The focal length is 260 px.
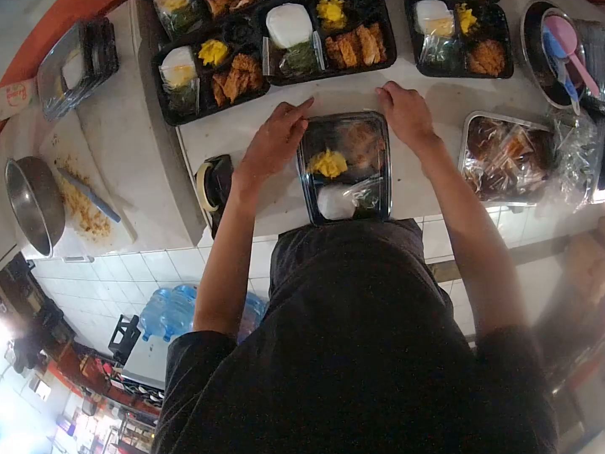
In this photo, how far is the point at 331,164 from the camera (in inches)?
19.22

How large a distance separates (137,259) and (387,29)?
227.9 centimetres

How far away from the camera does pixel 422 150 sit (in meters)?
0.366

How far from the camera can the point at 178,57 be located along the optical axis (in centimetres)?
37.2

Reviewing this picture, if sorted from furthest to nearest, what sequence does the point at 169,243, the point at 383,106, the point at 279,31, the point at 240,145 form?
the point at 169,243
the point at 240,145
the point at 383,106
the point at 279,31

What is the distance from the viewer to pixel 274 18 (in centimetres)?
32.8

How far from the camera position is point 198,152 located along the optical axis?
0.521 meters

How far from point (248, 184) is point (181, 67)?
278 mm

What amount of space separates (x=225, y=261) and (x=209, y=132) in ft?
0.949

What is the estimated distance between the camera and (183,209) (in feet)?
2.029

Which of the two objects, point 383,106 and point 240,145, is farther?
point 240,145

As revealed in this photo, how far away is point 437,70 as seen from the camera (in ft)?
1.209

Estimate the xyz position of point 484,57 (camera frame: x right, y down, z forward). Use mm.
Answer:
(346, -326, 326)

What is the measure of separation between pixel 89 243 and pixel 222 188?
65.5cm

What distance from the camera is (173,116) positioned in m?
0.470

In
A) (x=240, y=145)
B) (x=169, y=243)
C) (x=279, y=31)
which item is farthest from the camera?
(x=169, y=243)

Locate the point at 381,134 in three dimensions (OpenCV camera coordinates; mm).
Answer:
(141, -167, 435)

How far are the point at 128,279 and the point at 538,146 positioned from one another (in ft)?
9.365

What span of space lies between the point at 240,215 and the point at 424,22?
46.3 centimetres

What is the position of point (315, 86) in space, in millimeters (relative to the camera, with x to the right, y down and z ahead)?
(22, -261, 434)

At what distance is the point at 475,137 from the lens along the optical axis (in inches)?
16.24
